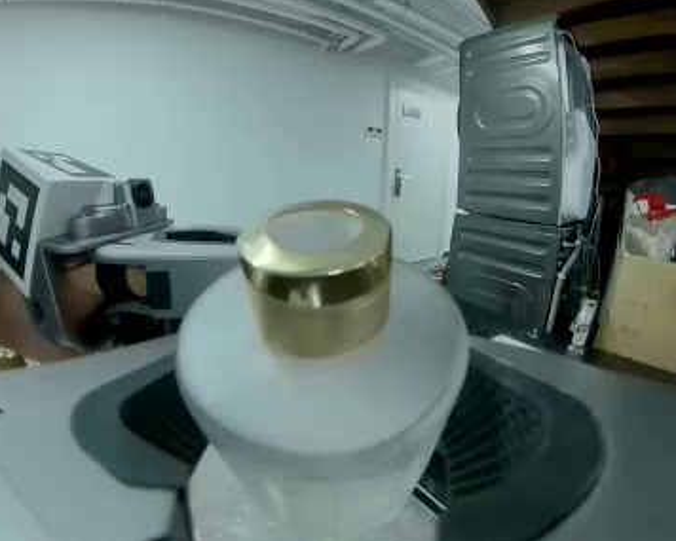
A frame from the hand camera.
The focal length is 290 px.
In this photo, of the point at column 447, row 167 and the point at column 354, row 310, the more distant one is the point at column 447, row 167.
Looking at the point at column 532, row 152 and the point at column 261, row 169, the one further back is the point at column 261, row 169.
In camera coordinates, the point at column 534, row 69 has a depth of 824 millimetres.
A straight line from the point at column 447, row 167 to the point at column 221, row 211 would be 2719 millimetres long.
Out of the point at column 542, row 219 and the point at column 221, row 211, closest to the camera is the point at column 542, row 219.
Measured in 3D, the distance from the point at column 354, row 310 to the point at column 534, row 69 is 1342 millimetres.
